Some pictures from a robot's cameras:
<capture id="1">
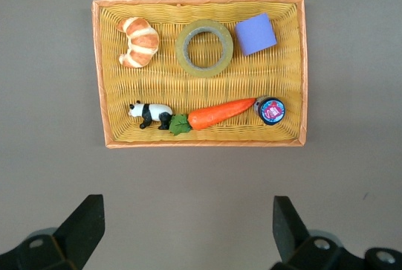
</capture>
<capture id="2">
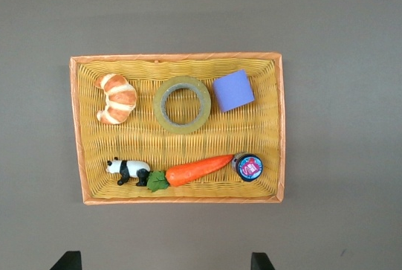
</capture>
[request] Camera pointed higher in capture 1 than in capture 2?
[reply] No.
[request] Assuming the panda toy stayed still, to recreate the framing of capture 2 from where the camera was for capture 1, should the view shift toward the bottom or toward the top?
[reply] Toward the top.
